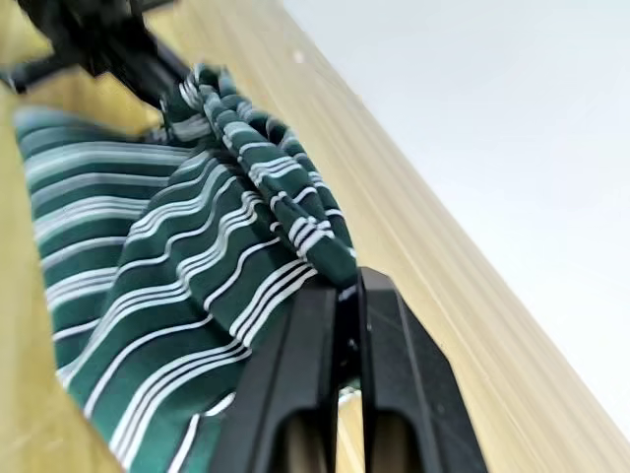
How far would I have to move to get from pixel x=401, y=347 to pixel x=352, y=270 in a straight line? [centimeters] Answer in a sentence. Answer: The real-world distance between pixel x=401, y=347 and pixel x=352, y=270 is approximately 2.6 centimeters.
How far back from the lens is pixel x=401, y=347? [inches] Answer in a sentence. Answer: Pixel x=401, y=347 has a depth from the camera of 2.5 inches.
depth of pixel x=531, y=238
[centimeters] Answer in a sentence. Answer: In this image, the depth of pixel x=531, y=238 is roughly 49.4 centimeters.
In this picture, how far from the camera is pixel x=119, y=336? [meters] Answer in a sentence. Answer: The camera is separated from pixel x=119, y=336 by 0.162 meters.
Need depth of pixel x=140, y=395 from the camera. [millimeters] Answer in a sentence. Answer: Pixel x=140, y=395 appears at a camera distance of 152 millimeters.
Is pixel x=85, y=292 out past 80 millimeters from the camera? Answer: Yes.
